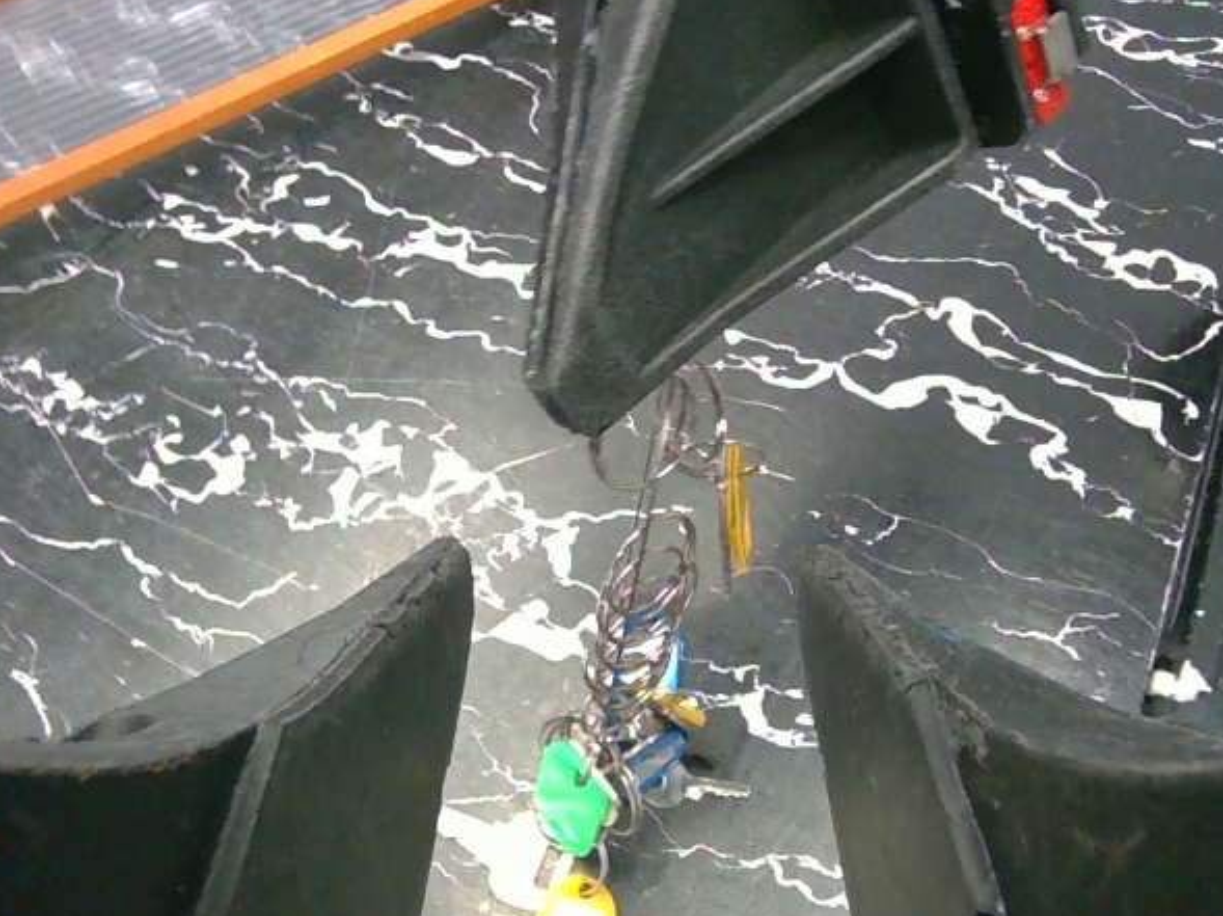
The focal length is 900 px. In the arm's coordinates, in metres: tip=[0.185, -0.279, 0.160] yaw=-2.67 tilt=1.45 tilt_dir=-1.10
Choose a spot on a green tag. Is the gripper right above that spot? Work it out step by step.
Green tag: at (574, 796)
Going straight down, the gripper lands at: (643, 774)
Gap right in the picture ~ -0.018 m
Gap up in the picture ~ -0.014 m
Picture right, in the arm's axes = (cos(yaw), sin(yaw)) = (cos(-2.67), sin(-2.67)) = (-0.891, -0.454)
Picture up, in the arm's axes = (-sin(yaw), cos(yaw)) = (0.454, -0.891)
Move = gap right * picture right + gap up * picture up = -0.018 * (-0.891, -0.454) + (-0.014) * (0.454, -0.891) = (0.010, 0.021) m
Goal = tip + move = (0.185, -0.279) + (0.010, 0.021) = (0.195, -0.258) m
Length of the move = sqrt(0.010**2 + 0.021**2) = 0.023 m
Lined up (within 0.02 m)? 0.023 >= 0.02, so no
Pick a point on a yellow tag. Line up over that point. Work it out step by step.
Yellow tag: at (574, 896)
Going straight down, the gripper lands at: (643, 774)
Gap right in the picture ~ -0.019 m
Gap up in the picture ~ -0.034 m
Picture right, in the arm's axes = (cos(yaw), sin(yaw)) = (cos(-2.67), sin(-2.67)) = (-0.891, -0.454)
Picture up, in the arm's axes = (-sin(yaw), cos(yaw)) = (0.454, -0.891)
Move = gap right * picture right + gap up * picture up = -0.019 * (-0.891, -0.454) + (-0.034) * (0.454, -0.891) = (0.001, 0.039) m
Goal = tip + move = (0.185, -0.279) + (0.001, 0.039) = (0.186, -0.240) m
Length of the move = sqrt(0.001**2 + 0.039**2) = 0.039 m
Lined up before the move (within 0.02 m)? 0.039 >= 0.02, so no
